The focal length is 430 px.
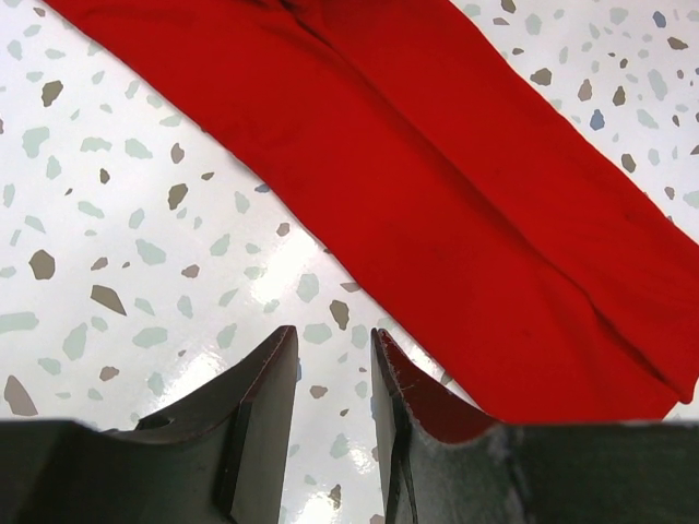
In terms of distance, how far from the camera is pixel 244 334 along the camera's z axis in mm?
275

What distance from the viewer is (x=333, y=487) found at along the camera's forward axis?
26.9cm

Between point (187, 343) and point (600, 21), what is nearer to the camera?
point (187, 343)

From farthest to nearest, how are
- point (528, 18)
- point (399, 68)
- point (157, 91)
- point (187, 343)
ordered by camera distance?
1. point (528, 18)
2. point (399, 68)
3. point (157, 91)
4. point (187, 343)

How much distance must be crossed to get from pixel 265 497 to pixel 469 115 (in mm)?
298

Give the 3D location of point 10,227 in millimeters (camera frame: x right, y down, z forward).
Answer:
(-216, -24, 263)

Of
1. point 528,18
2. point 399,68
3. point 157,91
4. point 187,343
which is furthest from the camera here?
point 528,18

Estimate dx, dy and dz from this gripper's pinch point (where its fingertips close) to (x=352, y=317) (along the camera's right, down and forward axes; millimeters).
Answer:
(5, 10, 139)

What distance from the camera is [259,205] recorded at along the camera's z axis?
0.289 metres

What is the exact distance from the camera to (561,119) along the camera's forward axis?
1.076 ft

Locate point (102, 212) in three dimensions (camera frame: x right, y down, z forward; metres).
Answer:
(-0.164, -0.034, 0.273)

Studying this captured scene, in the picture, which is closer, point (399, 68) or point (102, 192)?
point (102, 192)

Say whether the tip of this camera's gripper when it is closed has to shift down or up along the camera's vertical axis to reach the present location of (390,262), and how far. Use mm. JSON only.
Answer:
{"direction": "up", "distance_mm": 26}

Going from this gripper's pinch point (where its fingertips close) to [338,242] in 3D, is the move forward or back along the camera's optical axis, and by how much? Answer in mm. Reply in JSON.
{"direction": "forward", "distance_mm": 143}

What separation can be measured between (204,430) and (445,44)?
336mm

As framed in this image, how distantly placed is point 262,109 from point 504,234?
19.4cm

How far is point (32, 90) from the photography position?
0.278m

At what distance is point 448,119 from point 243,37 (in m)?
0.160

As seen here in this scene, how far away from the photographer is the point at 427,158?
31.0cm

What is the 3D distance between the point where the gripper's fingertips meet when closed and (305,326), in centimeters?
13.7

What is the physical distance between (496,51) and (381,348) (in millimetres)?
299

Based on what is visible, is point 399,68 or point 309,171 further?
point 399,68

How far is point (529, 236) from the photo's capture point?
1.019 ft

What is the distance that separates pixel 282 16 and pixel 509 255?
0.241 metres

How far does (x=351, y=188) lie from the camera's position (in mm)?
298

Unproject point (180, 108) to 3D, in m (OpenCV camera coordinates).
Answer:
(-0.120, -0.107, 0.289)

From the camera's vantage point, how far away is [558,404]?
296 mm
